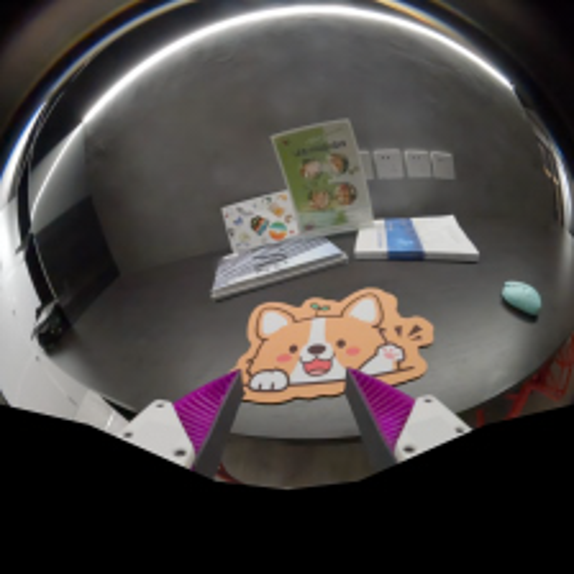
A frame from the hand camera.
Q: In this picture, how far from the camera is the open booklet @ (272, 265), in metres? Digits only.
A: 0.514
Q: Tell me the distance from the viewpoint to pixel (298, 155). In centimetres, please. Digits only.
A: 50.7
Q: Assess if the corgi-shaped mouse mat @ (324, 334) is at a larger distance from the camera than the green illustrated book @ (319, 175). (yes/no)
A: No
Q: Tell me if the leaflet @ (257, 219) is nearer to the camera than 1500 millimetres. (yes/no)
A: Yes
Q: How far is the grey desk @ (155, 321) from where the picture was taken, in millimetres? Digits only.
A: 440
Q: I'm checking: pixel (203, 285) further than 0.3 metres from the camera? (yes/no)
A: Yes
